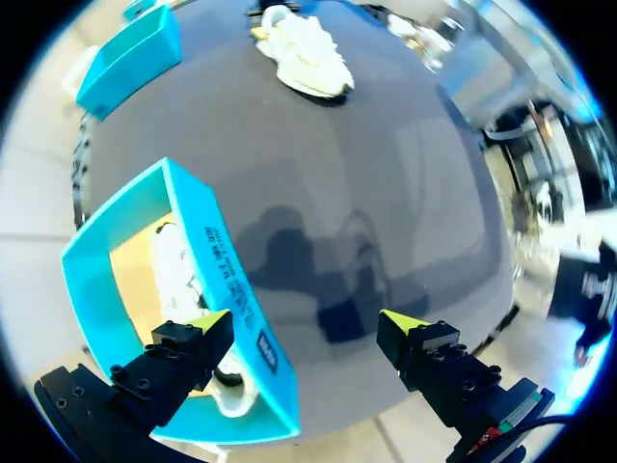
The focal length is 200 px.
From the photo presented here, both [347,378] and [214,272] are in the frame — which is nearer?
[214,272]

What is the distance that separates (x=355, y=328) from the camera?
0.322m

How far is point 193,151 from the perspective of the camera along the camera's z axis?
12.05 inches

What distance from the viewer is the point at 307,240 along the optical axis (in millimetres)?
319

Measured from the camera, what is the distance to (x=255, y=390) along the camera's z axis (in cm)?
21.6

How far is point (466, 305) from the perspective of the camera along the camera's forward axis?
1.137 ft

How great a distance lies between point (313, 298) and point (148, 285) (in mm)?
304

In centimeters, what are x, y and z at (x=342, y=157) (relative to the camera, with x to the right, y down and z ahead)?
(6.1, -13.4, 32.8)

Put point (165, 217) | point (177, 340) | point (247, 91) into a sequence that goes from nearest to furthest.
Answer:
point (177, 340) < point (165, 217) < point (247, 91)

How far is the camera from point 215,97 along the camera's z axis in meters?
0.311

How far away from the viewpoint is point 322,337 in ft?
1.040

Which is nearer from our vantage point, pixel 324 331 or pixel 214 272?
pixel 214 272

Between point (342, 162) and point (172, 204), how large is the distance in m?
0.268

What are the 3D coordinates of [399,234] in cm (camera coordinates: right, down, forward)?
(16.3, -0.2, 33.3)

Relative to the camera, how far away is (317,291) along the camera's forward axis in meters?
0.318

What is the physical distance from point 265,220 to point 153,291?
25.1 cm

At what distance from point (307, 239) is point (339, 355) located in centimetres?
21.7

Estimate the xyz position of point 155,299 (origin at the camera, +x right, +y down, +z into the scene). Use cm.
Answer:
(-27.7, 11.6, 28.5)

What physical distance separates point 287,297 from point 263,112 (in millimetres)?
328

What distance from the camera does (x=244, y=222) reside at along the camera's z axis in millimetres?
311

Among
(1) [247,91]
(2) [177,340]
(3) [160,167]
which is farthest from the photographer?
(1) [247,91]

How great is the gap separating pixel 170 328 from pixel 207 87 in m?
0.458
